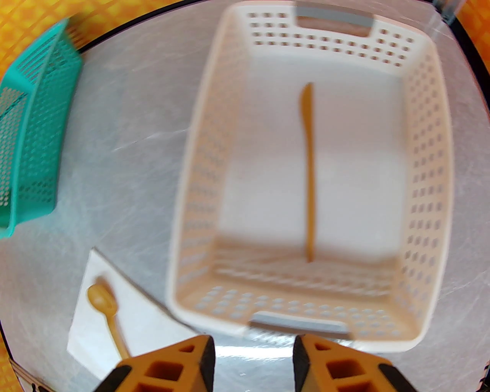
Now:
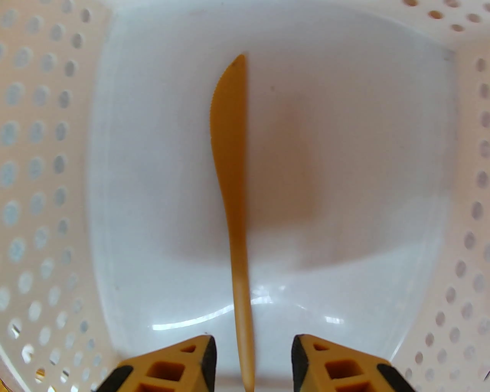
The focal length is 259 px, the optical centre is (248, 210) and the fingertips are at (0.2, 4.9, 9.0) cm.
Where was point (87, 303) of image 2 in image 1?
[216, 193]
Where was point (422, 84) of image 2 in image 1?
[384, 95]
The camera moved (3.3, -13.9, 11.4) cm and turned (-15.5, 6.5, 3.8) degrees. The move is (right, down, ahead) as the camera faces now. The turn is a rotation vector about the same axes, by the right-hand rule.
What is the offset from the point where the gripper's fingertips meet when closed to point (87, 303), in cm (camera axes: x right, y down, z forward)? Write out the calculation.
Match in image 1: (216, 193)
Lens distortion: too large to triangulate
Depth by eye ≈ 11.5 cm
Right of the camera ≈ -9.0 cm
Down from the camera ≈ 5.2 cm
From the fingertips = (right, down, depth) − fingertips = (-9.0, 5.2, 11.5) − (0.2, 4.9, 9.0) = (-9.2, 0.3, 2.5) cm
Is that point where the fingertips would close? no
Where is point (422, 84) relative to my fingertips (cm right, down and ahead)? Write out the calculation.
Match in image 1: (384, 95)
Lens distortion: too large to triangulate
Depth by eye ≈ 9.1 cm
Right of the camera ≈ 8.5 cm
Down from the camera ≈ -6.2 cm
From the fingertips = (right, down, depth) − fingertips = (8.5, -6.2, 9.1) − (0.2, 4.9, 9.0) = (8.3, -11.1, 0.1) cm
Is that point where the fingertips would close? no
